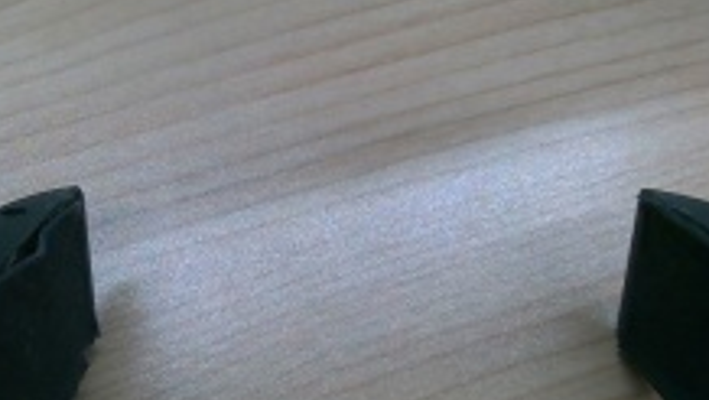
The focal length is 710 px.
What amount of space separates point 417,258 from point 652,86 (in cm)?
5.5

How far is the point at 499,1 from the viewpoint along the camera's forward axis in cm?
13.7

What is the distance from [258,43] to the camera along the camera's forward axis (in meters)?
0.127

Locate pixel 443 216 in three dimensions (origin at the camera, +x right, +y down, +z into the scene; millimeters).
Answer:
(14, 3, 114)

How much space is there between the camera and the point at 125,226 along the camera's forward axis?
0.355ft

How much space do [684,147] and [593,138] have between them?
1.5cm

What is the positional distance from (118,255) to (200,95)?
0.105ft

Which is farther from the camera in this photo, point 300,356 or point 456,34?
point 456,34

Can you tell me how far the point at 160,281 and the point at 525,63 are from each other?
0.245 feet

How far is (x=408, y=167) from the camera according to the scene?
11.8 centimetres

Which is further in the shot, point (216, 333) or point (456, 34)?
point (456, 34)

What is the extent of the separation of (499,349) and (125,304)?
0.055 metres

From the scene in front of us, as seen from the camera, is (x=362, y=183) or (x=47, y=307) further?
(x=362, y=183)

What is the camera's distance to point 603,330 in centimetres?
10.7

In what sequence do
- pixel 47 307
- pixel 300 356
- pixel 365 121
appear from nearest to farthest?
pixel 47 307, pixel 300 356, pixel 365 121

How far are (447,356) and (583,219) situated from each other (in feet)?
0.107

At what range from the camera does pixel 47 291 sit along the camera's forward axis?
0.074m

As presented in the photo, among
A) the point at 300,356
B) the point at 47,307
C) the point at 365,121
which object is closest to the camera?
the point at 47,307

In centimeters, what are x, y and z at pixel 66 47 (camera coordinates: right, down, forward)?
(-5.2, -2.8, 12.3)

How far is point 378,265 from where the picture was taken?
109mm

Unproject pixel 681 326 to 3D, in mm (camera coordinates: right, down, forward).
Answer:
(37, 14, 84)

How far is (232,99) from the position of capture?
0.121 m

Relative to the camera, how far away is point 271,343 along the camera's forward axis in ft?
0.333
